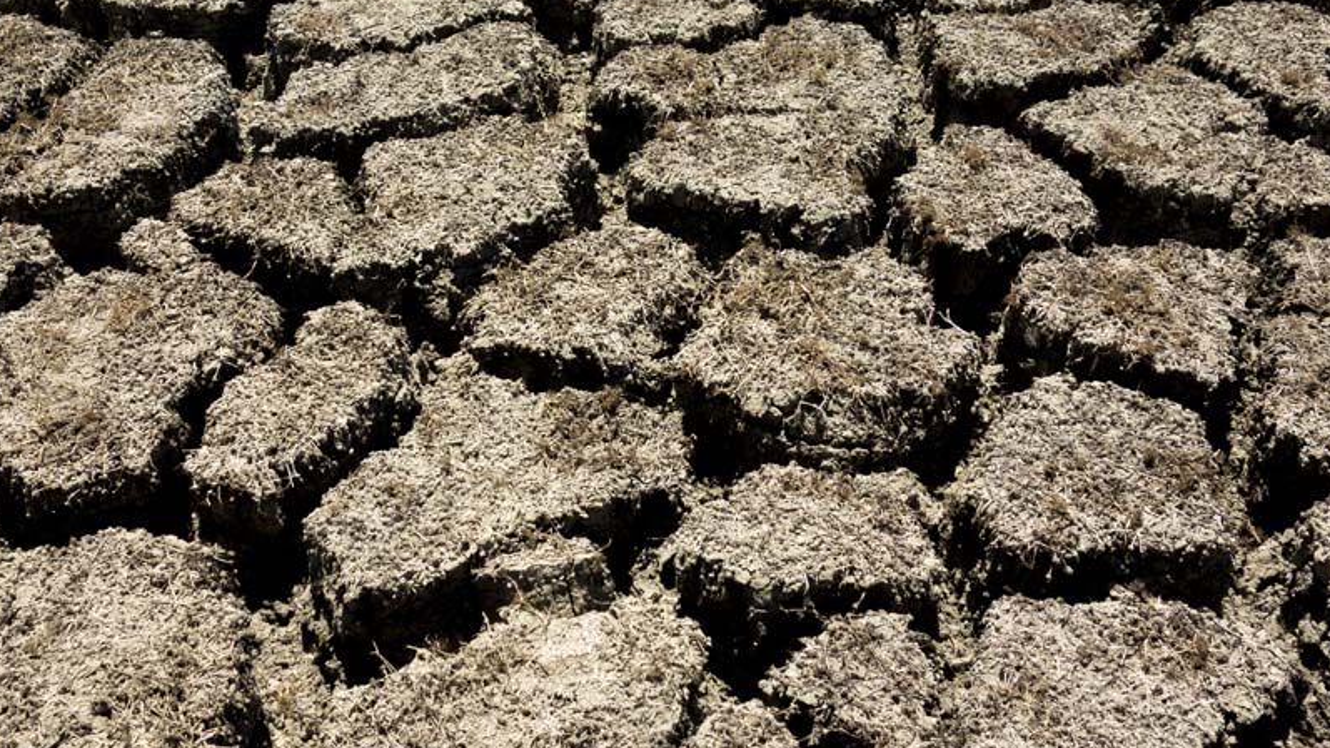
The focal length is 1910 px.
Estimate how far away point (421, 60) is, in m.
1.817
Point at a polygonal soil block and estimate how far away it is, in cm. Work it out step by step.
Position in the image: (481, 498)
Opposite edges: (312, 575), (670, 414)
Span in the image = √((670 − 312)² + (575 − 414)²) = 393 px
Physical span ≈ 28.6 cm
Distance = focal length × physical span ÷ span in the image = 1910 × 28.6 ÷ 393 = 139.0 cm
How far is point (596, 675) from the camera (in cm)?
129.0
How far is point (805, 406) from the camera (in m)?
1.438
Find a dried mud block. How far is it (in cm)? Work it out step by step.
Position in the image: (401, 209)
Opposite edges: (181, 226), (593, 182)
Span in the image = √((593 − 181)² + (226 − 182)²) = 414 px
Physical span ≈ 35.5 cm
Distance = focal length × physical span ÷ span in the image = 1910 × 35.5 ÷ 414 = 163.8 cm
